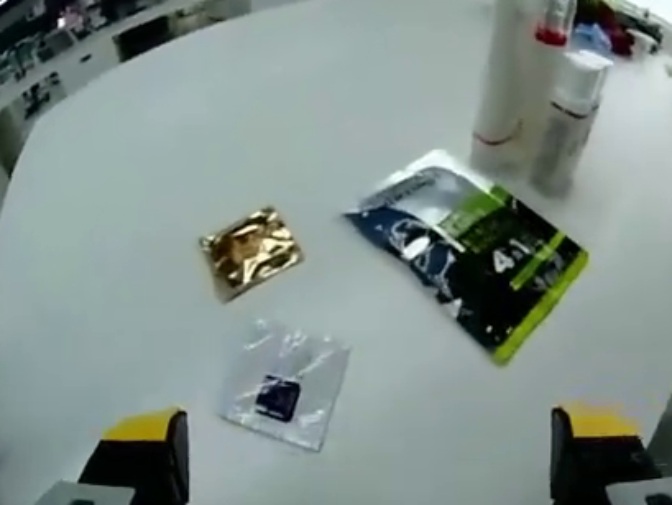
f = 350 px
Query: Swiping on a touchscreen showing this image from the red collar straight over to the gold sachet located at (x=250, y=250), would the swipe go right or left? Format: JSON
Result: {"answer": "left"}
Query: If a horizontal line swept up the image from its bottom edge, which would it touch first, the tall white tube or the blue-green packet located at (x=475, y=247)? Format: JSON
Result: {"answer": "the blue-green packet"}
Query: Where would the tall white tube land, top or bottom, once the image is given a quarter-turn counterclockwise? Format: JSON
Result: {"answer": "top"}
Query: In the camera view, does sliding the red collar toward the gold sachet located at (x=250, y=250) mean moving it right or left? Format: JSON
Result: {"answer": "left"}
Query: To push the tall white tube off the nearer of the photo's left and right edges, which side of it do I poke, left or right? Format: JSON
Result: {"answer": "left"}
